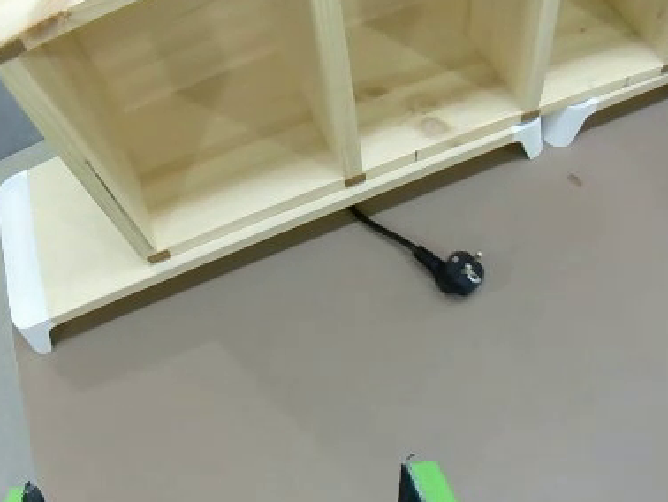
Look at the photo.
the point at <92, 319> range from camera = 61.5 centimeters
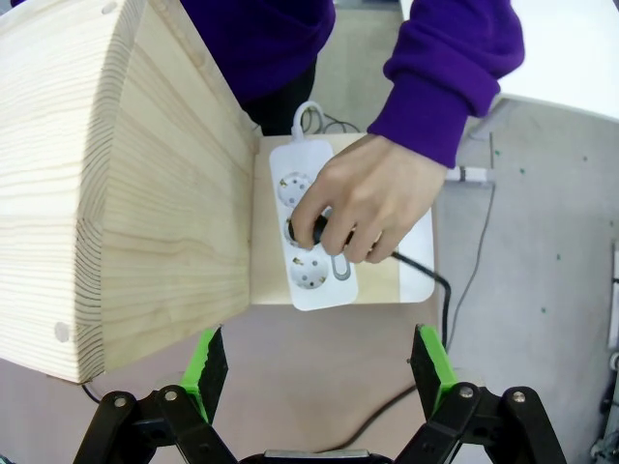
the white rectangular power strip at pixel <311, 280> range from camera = 34.3 centimeters
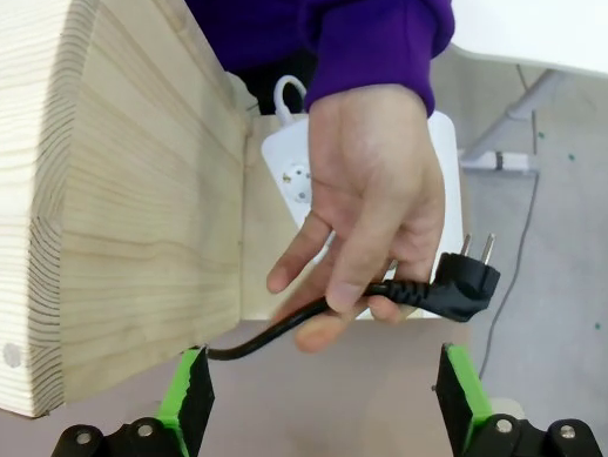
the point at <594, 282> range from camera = 122.6 centimeters
